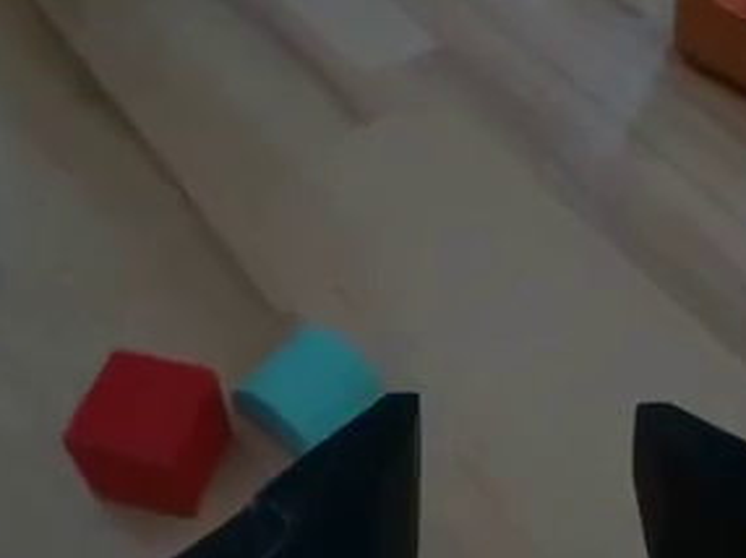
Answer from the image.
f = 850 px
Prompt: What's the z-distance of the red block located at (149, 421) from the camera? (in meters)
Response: 0.215 m

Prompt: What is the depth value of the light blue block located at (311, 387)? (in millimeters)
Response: 239 mm

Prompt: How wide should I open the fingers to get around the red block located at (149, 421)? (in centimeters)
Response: 4.0 cm

